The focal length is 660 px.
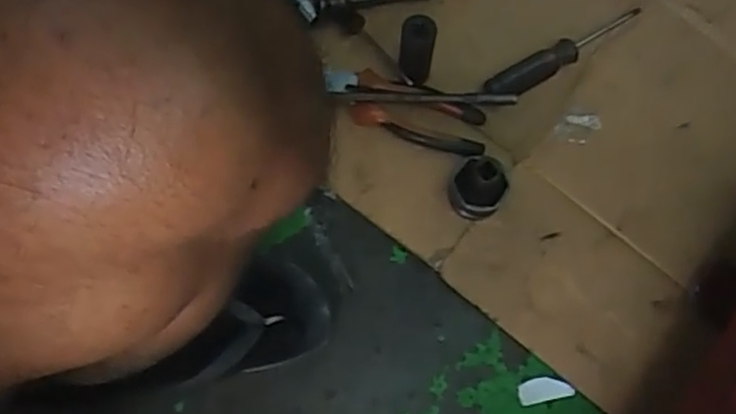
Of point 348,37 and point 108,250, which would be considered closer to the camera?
point 108,250

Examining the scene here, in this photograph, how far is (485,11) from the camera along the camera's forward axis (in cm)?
66.0

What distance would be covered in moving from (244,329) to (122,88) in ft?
1.362

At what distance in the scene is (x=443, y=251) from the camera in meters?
0.618

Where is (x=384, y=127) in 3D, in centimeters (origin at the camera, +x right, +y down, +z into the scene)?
(1.7, -7.7, 63.7)

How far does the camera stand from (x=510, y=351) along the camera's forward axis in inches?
23.68

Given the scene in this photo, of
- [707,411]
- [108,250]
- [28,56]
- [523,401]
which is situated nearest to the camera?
[28,56]

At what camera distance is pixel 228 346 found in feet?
1.850

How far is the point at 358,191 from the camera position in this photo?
62.5 cm

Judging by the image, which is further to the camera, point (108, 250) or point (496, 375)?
point (496, 375)

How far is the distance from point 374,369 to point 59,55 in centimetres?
47.0

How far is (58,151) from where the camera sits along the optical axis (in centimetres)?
17.5

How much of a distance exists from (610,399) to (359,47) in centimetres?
40.6

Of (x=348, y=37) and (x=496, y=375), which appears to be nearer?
(x=496, y=375)

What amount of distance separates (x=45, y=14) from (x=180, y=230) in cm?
6.7

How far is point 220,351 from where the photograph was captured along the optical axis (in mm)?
564

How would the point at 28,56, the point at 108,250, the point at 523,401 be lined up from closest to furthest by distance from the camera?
the point at 28,56 → the point at 108,250 → the point at 523,401

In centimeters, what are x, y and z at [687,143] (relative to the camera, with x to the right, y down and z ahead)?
(31.7, -6.3, 63.5)

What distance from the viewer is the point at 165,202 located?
0.605ft

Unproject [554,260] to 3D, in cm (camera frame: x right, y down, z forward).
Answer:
(17.6, 5.0, 61.4)

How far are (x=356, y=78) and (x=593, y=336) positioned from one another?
329 mm

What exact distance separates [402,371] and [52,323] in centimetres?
41.3

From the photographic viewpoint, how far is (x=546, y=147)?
63.8 centimetres
